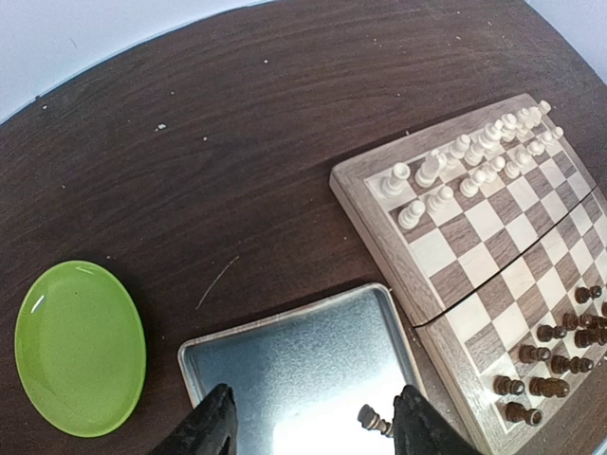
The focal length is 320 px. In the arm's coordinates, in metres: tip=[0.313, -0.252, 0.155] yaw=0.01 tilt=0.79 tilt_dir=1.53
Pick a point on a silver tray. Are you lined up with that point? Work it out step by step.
Silver tray: pixel (302, 369)
Spot straight below the gripper: (305, 374)
Error right in the image ≈ -0.002 m
Error up in the image ≈ 0.004 m
Image right, in the arm's axes = (cos(yaw), sin(yaw)) = (cos(0.01), sin(0.01)) = (1.000, 0.010)
Image up, in the arm's axes = (-sin(yaw), cos(yaw)) = (-0.010, 1.000)
Move = error right × image right + error up × image up = -0.002 × (1.000, 0.010) + 0.004 × (-0.010, 1.000) = (-0.002, 0.004) m
Target = tip + move = (0.313, -0.252) + (-0.002, 0.004) = (0.311, -0.248) m
Length of the move = √((-0.002)² + 0.004²) = 0.004 m
Lined up (within 0.02 m)? 0.004 < 0.02, so yes
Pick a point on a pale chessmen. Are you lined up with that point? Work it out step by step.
Pale chessmen: pixel (393, 185)
Spot straight below the gripper: (305, 374)
Error right in the image ≈ 0.065 m
Error up in the image ≈ 0.138 m
Image right, in the arm's axes = (cos(yaw), sin(yaw)) = (cos(0.01), sin(0.01)) = (1.000, 0.010)
Image up, in the arm's axes = (-sin(yaw), cos(yaw)) = (-0.010, 1.000)
Move = error right × image right + error up × image up = 0.065 × (1.000, 0.010) + 0.138 × (-0.010, 1.000) = (0.064, 0.139) m
Target = tip + move = (0.313, -0.252) + (0.064, 0.139) = (0.377, -0.113) m
Length of the move = √(0.064² + 0.139²) = 0.153 m
Lined up (within 0.02 m)? 0.153 ≥ 0.02, so no
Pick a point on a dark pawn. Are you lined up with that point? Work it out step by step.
Dark pawn: pixel (517, 412)
Spot straight below the gripper: (305, 374)
Error right in the image ≈ 0.163 m
Error up in the image ≈ -0.044 m
Image right, in the arm's axes = (cos(yaw), sin(yaw)) = (cos(0.01), sin(0.01)) = (1.000, 0.010)
Image up, in the arm's axes = (-sin(yaw), cos(yaw)) = (-0.010, 1.000)
Move = error right × image right + error up × image up = 0.163 × (1.000, 0.010) + (-0.044) × (-0.010, 1.000) = (0.163, -0.042) m
Target = tip + move = (0.313, -0.252) + (0.163, -0.042) = (0.476, -0.294) m
Length of the move = √(0.163² + (-0.042)²) = 0.168 m
Lined up (within 0.02 m)? 0.168 ≥ 0.02, so no
